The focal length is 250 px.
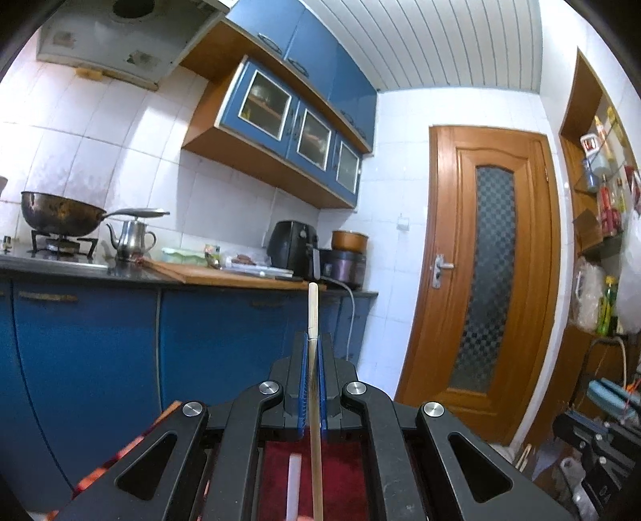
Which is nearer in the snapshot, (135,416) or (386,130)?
(135,416)

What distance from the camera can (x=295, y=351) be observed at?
0.100 m

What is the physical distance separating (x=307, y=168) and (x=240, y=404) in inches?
47.45

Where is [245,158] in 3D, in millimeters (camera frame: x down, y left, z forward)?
(-523, 312, 998)

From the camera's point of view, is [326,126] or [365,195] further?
[365,195]

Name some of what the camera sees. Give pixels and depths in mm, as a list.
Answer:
- thin wooden chopstick [313, 317]: 124 mm

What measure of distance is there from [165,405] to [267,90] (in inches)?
48.27

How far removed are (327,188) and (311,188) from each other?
0.096 m

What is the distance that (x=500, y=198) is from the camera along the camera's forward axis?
1.056m

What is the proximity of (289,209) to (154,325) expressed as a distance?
3.881 feet

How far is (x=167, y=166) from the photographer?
860mm

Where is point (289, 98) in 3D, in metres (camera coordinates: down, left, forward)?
(-0.836, 0.122, 0.962)

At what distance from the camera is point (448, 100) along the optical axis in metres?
1.250

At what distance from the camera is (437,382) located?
1162 mm

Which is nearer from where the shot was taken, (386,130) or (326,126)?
(326,126)

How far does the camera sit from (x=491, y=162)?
1.072 m

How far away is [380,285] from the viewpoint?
4.897 ft

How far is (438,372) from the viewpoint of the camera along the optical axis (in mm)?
1167
